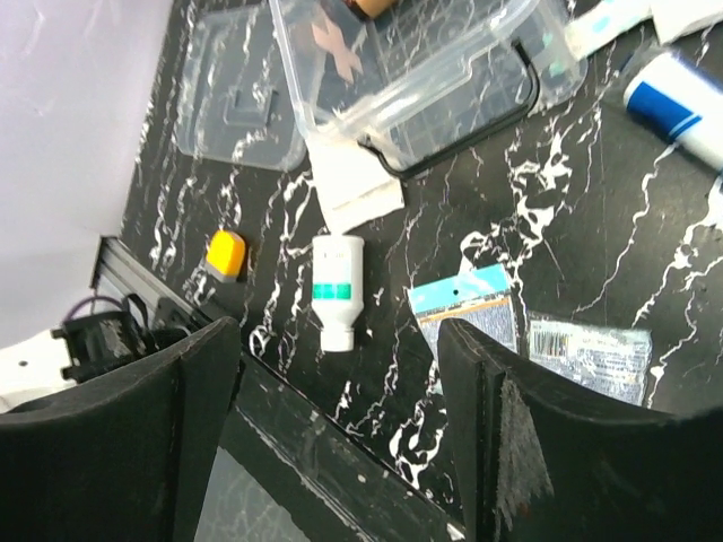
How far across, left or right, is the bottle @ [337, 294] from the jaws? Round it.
Estimate: 1 centimeter left.

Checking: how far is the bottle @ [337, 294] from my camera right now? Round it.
It's roughly 38 centimeters from the lens.

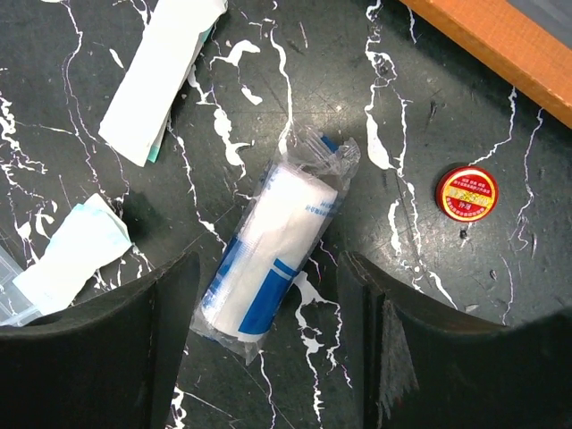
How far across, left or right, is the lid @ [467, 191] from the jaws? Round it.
Estimate: 9 centimeters right.

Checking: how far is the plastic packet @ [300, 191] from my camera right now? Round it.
It's roughly 15 centimeters from the lens.

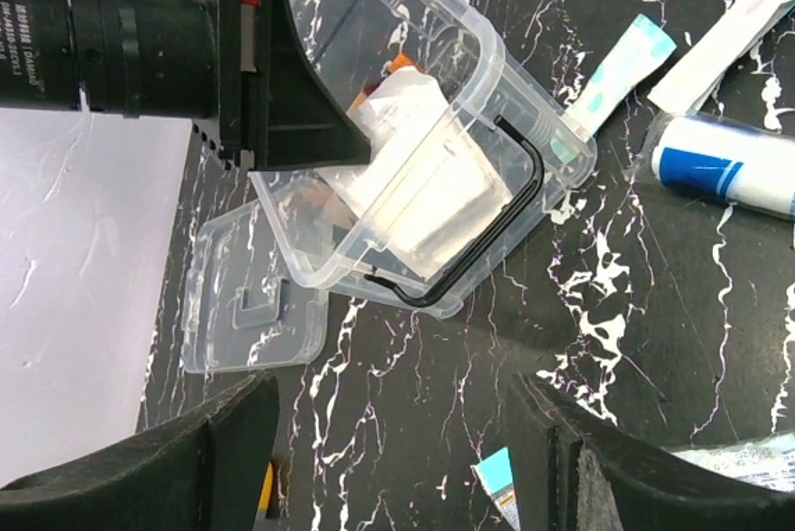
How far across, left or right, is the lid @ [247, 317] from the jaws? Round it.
Estimate: 16 centimeters left.

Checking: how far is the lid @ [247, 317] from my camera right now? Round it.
It's roughly 56 centimeters from the lens.

